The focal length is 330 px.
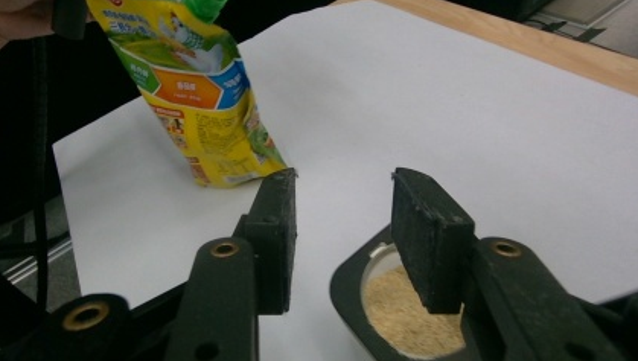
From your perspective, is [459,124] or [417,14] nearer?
[459,124]

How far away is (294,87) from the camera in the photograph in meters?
0.415

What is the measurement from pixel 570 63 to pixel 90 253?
55.1 cm

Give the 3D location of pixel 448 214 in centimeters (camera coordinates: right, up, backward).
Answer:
(3.0, -0.8, -7.7)

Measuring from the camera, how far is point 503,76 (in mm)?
350

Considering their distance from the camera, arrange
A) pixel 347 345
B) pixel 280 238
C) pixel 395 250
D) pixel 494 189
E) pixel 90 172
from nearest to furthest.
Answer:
pixel 280 238 < pixel 395 250 < pixel 347 345 < pixel 494 189 < pixel 90 172

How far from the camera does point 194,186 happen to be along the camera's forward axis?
0.348 metres

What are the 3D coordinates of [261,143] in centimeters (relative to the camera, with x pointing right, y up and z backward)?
(-5.3, 3.3, -30.3)

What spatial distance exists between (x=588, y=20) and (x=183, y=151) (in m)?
1.812

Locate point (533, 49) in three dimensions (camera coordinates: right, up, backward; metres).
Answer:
(0.259, 0.158, -0.395)

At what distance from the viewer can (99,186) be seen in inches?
14.93

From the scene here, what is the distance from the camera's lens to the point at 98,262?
31.6cm

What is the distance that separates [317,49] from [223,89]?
25.7cm

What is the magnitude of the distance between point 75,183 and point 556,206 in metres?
0.493

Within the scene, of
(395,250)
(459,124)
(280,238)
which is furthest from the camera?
(459,124)

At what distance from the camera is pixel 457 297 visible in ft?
0.254

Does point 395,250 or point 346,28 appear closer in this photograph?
point 395,250

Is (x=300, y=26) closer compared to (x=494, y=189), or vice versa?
(x=494, y=189)

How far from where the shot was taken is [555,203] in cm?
25.4

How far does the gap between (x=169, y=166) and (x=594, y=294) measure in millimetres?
392

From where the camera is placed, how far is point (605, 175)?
0.258 m

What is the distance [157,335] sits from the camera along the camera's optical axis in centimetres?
6.2

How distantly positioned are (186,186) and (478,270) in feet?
1.088
